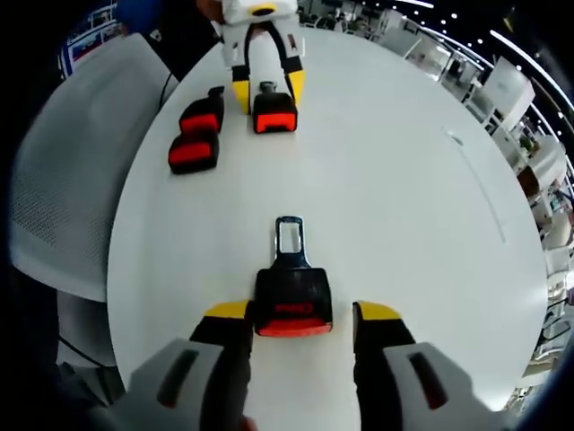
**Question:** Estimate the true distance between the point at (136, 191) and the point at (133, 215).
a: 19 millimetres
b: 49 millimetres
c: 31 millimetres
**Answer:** c: 31 millimetres

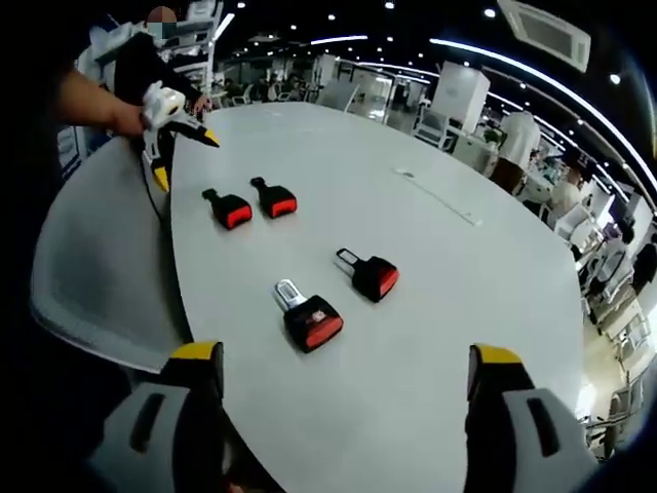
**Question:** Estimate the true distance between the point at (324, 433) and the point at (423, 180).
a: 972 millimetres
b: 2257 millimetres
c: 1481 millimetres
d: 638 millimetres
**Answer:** d: 638 millimetres

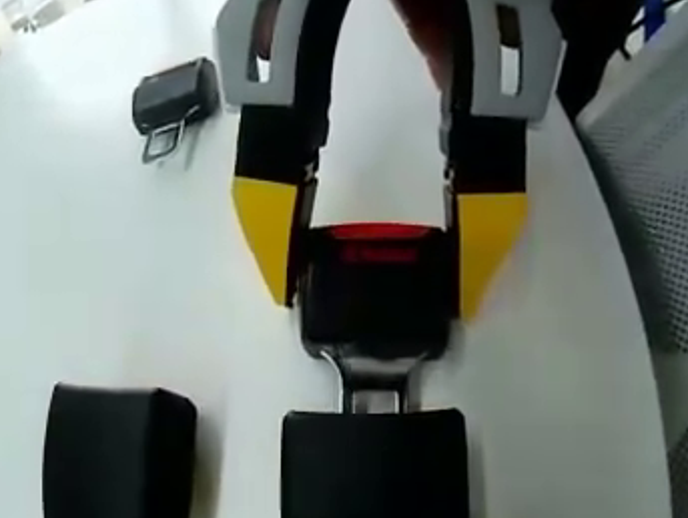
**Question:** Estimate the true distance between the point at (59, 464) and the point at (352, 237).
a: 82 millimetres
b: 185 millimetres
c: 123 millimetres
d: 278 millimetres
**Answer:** c: 123 millimetres

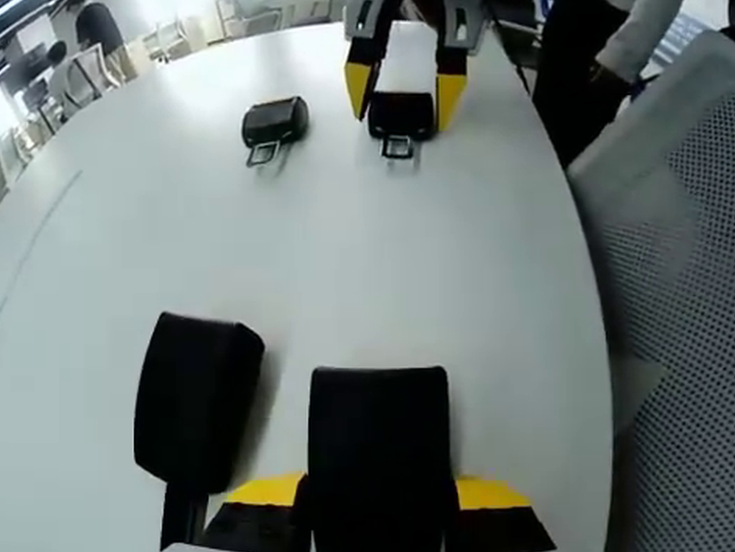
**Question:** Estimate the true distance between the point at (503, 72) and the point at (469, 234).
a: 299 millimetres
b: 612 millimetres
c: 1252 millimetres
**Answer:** a: 299 millimetres

